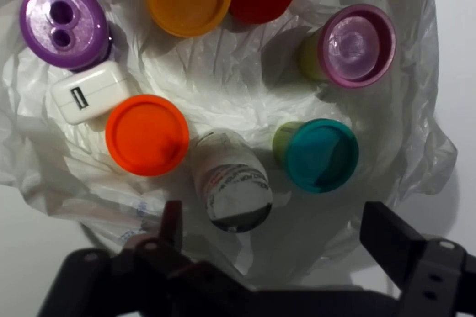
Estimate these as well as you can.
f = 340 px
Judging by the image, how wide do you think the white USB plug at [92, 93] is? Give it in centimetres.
Approximately 2.7 cm
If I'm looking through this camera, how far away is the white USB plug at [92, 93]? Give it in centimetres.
Approximately 20.4 cm
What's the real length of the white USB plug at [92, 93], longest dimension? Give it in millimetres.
Approximately 43 mm
